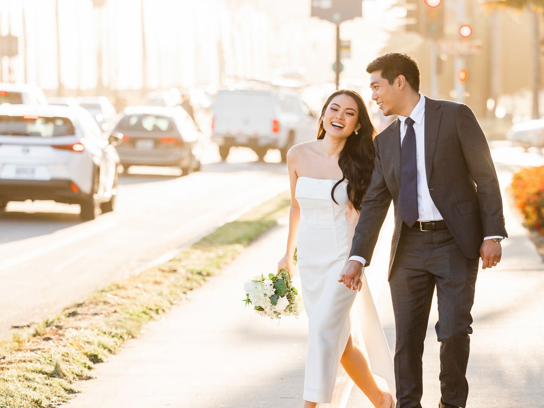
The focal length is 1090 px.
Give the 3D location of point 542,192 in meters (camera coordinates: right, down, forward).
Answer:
(3.84, -0.16, 15.40)

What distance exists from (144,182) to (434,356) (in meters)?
17.4

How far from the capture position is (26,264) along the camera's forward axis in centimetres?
1203

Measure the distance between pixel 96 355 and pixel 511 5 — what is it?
17886 millimetres

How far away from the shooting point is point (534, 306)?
30.1 feet

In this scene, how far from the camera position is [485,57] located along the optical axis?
61.9 m

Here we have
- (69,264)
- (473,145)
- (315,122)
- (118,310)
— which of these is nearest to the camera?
(473,145)

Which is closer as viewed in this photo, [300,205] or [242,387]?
[300,205]

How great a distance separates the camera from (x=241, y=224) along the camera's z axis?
15330mm

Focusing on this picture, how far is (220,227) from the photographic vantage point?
1492 cm

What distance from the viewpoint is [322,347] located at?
17.4 feet

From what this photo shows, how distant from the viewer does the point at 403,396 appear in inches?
208

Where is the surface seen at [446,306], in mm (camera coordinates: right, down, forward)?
(828, 486, 5151)

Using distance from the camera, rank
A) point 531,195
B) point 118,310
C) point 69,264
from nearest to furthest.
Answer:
point 118,310 < point 69,264 < point 531,195

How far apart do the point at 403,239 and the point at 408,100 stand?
0.66 meters

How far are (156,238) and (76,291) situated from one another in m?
4.13

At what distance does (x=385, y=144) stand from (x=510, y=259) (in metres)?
7.26

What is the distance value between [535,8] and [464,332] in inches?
779

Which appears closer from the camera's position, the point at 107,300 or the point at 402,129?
the point at 402,129

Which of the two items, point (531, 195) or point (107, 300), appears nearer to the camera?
point (107, 300)

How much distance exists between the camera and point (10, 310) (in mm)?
9392

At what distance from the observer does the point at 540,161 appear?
109 feet

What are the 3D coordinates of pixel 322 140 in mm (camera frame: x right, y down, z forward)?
(257, -323, 5583)
